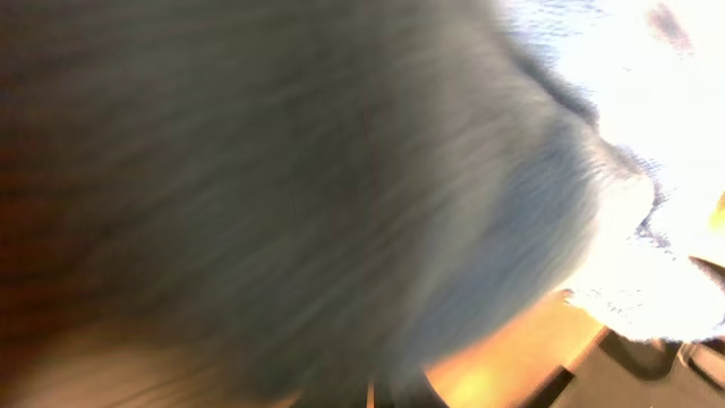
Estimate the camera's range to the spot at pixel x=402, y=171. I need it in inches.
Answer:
Around 4.0 in.
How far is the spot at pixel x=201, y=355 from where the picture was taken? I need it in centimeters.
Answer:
Around 8.1 cm.
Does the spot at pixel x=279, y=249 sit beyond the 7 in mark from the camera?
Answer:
No.
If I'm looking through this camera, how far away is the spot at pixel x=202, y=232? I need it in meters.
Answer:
Around 0.082 m.
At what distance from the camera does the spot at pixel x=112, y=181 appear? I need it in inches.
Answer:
Around 2.7 in.
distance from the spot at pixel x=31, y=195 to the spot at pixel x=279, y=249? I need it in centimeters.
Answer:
Around 4.8 cm.
